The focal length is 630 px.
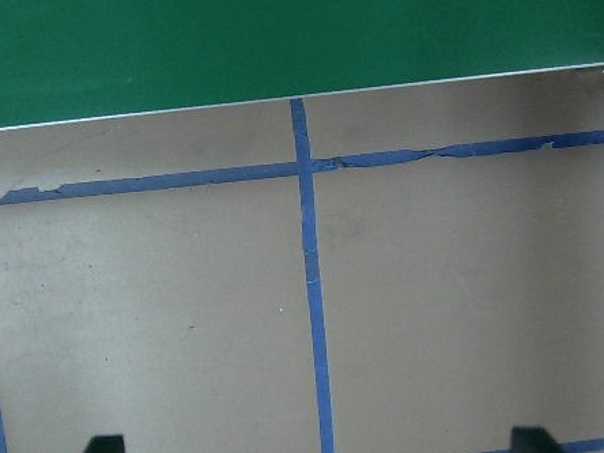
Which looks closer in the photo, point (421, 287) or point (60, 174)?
point (60, 174)

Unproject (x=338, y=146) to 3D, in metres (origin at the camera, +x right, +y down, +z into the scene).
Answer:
(0.026, -0.058, 0.459)

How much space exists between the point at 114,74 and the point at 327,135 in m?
0.159

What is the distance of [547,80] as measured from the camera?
18.33 inches

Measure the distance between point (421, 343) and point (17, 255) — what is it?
0.307 m

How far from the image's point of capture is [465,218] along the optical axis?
0.476 meters

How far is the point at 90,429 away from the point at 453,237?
30.9 centimetres

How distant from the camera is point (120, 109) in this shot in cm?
36.9

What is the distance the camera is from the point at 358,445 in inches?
19.56

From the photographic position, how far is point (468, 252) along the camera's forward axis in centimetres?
48.1

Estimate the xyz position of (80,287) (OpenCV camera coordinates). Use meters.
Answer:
(-0.162, 0.045, 0.457)

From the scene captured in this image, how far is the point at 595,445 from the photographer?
0.517 m

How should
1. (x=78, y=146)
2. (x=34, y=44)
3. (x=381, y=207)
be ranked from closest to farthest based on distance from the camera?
(x=34, y=44), (x=78, y=146), (x=381, y=207)

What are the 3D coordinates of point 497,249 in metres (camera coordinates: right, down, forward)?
(0.146, 0.017, 0.483)

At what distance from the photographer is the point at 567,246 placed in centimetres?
48.8

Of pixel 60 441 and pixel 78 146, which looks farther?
pixel 60 441

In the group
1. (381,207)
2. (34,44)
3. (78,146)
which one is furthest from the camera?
(381,207)

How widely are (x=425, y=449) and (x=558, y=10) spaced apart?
33.1cm

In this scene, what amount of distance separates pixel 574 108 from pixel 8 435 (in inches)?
19.13

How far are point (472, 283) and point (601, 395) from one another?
0.141 metres

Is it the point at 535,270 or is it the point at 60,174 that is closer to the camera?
the point at 60,174

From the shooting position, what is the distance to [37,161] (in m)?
0.439

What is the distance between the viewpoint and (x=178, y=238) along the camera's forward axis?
0.458m
